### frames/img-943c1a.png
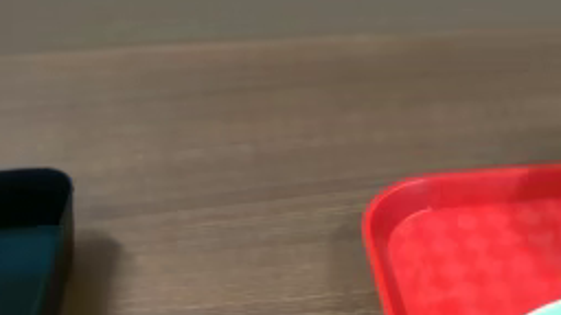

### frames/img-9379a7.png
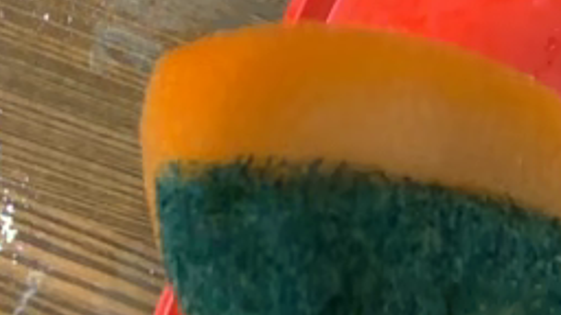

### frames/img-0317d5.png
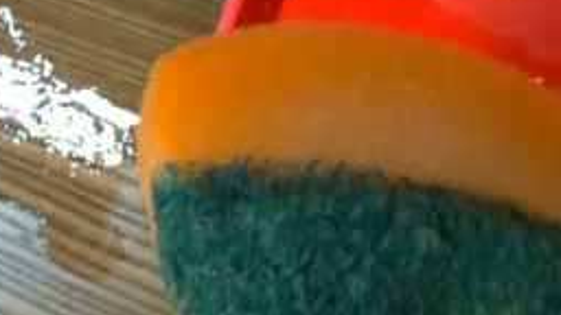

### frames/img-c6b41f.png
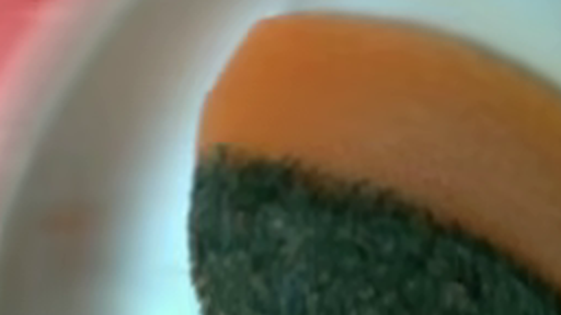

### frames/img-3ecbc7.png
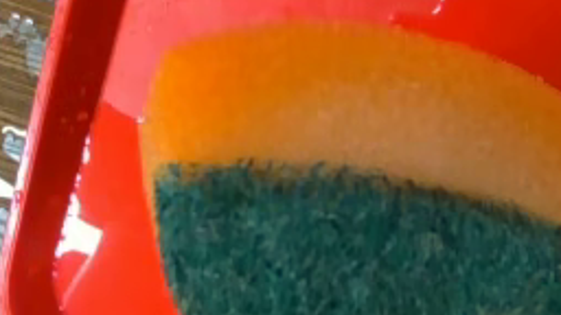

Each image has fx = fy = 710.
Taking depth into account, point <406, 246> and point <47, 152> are 16.6 cm apart.
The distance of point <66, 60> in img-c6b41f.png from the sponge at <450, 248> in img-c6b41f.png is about 5.0 cm.
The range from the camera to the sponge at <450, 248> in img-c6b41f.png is 7.5 cm.
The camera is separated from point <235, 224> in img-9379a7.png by 6.2 cm.
